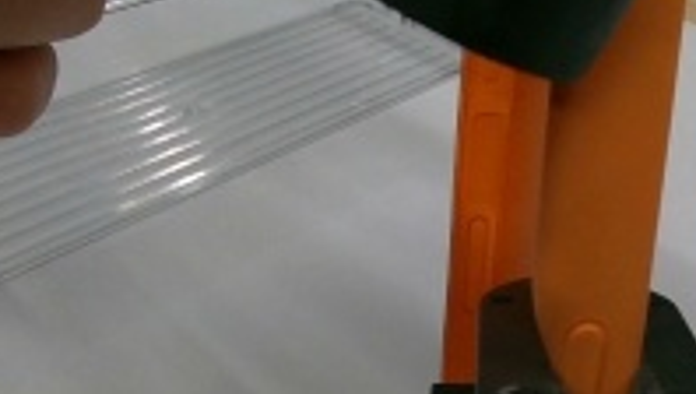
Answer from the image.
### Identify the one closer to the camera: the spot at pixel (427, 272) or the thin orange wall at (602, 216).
The thin orange wall at (602, 216) is nearer the lens.

